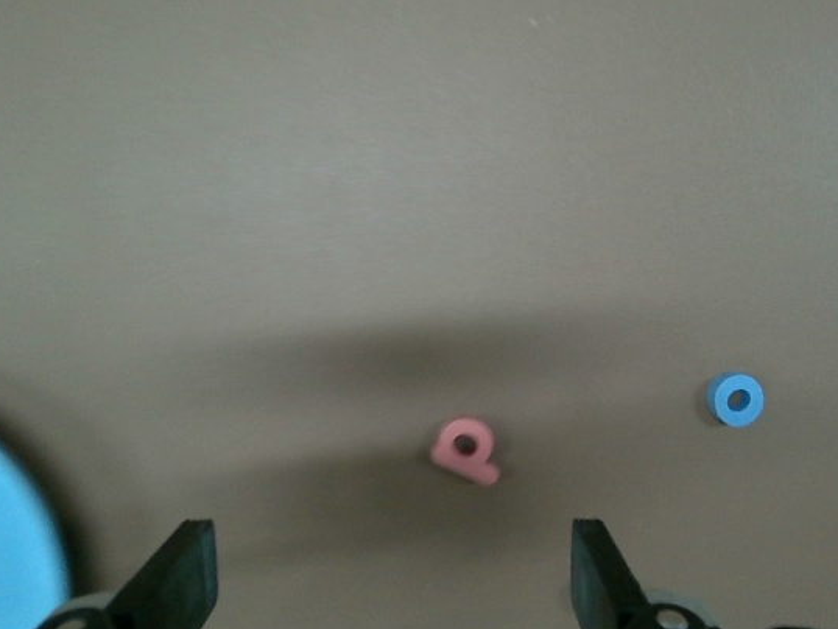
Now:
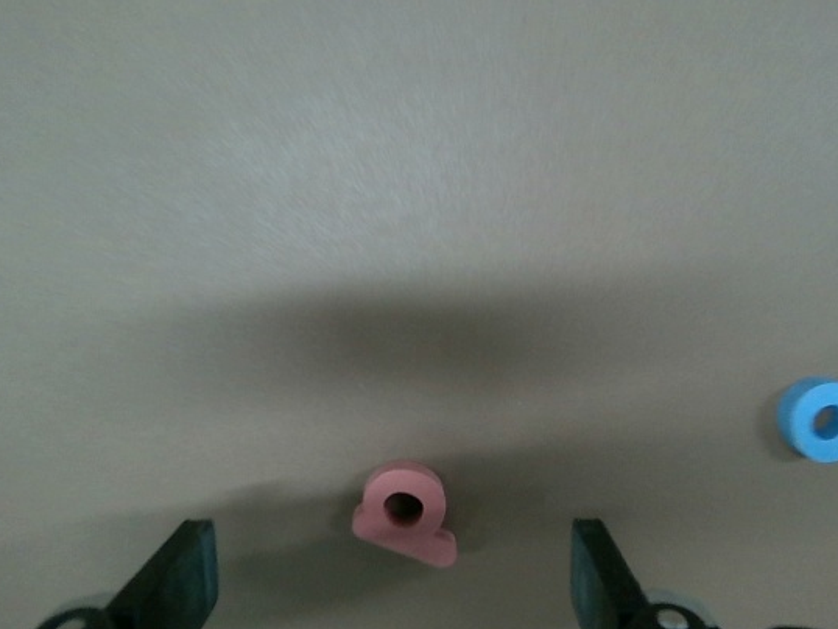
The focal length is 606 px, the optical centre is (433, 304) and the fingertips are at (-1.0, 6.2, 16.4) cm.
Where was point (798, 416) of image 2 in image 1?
[718, 397]
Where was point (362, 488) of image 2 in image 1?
[438, 431]
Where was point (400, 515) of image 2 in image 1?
[463, 449]
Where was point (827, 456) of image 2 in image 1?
[740, 422]
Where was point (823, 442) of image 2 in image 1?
[736, 414]
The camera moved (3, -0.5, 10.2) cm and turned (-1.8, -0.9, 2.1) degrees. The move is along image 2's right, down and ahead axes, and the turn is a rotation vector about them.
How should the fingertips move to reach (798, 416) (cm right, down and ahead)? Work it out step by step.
In image 1: (718, 397)
Lens distortion: small
Corrected for the turn = (718, 397) rotated by (1.8, 0.9, -2.1) degrees = (731, 368)
Disparity in x = 731 - 798 = -67 px
Pixels from centre = 731 - 433 = 298 px
Depth = (focal length · move right - pixels from centre · move ahead) / disparity = (606 · 3 - 298 · 10.2) / (-67) = (1818 - 3039.6) / (-67) = -1221.6 / (-67) = 18.2 cm
Right of the camera = (x - centre x) · depth / focal length = (798 - 433) · 18.2 / 606 = 11.0 cm
Down from the camera = (y - centre y) · depth / focal length = (416 - 304) · 18.2 / 606 = 3.4 cm
Offset = (right, down, depth) - fingertips = (11.0, 3.4, 18.2) - (-1.0, 6.2, 16.4) = (12.0, -2.8, 1.8) cm
Between the fingers? no
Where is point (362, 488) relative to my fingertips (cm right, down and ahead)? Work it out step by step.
In image 1: (438, 431)
Lens distortion: small
Corrected for the turn = (438, 431) rotated by (1.8, 0.9, -2.1) degrees = (452, 411)
Disparity in x = 452 - 362 = 90 px
Pixels from centre = 452 - 433 = 19 px
Depth = (focal length · move right - pixels from centre · move ahead) / disparity = (606 · 3 - 19 · 10.2) / 90 = (1818 - 193.8) / 90 = 1624.2 / 90 = 18.0 cm
Right of the camera = (x - centre x) · depth / focal length = (362 - 433) · 18.0 / 606 = -2.1 cm
Down from the camera = (y - centre y) · depth / focal length = (488 - 304) · 18.0 / 606 = 5.5 cm
Offset = (right, down, depth) - fingertips = (-2.1, 5.5, 18.0) - (-1.0, 6.2, 16.4) = (-1.1, -0.7, 1.6) cm
Between the fingers? no
